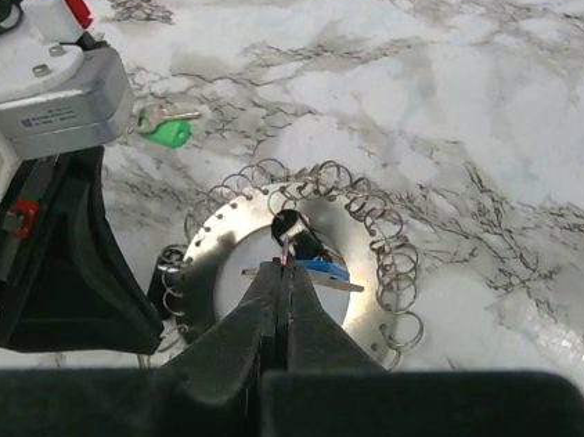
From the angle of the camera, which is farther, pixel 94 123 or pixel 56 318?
pixel 56 318

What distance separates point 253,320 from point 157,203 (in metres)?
0.298

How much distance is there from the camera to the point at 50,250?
9.65 inches

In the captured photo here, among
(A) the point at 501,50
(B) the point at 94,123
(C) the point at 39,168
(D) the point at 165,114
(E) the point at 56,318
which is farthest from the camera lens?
(D) the point at 165,114

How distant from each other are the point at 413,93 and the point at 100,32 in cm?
27.3

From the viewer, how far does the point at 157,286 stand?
36.4 centimetres

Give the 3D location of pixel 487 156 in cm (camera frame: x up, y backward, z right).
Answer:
(3.6, -31.0, 11.3)

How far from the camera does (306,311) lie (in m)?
0.107

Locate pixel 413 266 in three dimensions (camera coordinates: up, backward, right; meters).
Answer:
(-0.027, -0.310, 0.069)

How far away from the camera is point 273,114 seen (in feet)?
1.213

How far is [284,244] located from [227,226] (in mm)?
46

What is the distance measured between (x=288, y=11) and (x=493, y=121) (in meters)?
0.169

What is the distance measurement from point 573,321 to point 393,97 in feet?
0.545

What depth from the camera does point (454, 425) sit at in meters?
0.032

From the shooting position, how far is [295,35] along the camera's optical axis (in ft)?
1.245

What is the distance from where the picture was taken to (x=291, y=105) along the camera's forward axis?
14.42 inches

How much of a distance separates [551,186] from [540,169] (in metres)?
0.011

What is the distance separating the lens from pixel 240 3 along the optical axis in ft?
1.330

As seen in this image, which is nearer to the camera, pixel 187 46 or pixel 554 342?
pixel 554 342

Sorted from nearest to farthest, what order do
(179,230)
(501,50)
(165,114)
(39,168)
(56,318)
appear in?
(39,168) < (56,318) < (501,50) < (179,230) < (165,114)

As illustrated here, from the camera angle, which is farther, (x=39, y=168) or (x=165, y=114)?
(x=165, y=114)

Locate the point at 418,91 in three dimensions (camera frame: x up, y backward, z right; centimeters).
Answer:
(7.9, -33.5, 7.9)

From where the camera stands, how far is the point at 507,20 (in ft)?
1.070
